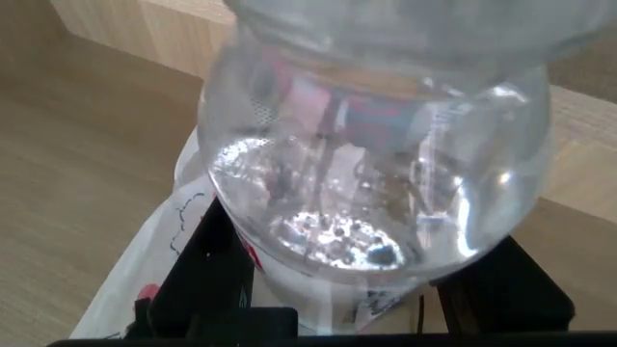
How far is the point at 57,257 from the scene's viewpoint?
339mm

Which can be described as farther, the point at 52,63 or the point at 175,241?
the point at 52,63

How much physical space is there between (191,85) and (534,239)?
0.520 meters

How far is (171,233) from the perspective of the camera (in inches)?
11.62

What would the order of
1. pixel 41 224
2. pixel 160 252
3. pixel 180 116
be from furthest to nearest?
pixel 180 116
pixel 41 224
pixel 160 252

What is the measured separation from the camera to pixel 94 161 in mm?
404

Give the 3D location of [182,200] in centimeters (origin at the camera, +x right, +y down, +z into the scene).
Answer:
(-12.1, 2.7, 30.5)

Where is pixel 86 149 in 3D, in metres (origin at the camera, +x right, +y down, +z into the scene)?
(-0.292, -0.029, 0.411)

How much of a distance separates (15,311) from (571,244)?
0.632 m

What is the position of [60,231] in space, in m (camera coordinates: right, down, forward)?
(-0.280, 0.067, 0.353)

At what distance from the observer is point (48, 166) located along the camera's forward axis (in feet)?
1.287

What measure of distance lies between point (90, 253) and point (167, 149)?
0.499 feet

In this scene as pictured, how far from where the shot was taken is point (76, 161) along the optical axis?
40.0 centimetres

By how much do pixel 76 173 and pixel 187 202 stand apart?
0.640 ft

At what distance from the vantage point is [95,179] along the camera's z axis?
0.391 m

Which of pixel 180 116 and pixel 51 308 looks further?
pixel 180 116

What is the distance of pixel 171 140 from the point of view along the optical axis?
43.2cm

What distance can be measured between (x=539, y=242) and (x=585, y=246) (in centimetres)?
5.9

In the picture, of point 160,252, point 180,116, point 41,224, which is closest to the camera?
point 160,252

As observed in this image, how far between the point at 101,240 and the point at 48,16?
0.372 meters

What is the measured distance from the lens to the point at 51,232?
0.351 metres

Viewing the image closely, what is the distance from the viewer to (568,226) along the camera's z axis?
411 mm

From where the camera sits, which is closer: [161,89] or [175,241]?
[175,241]
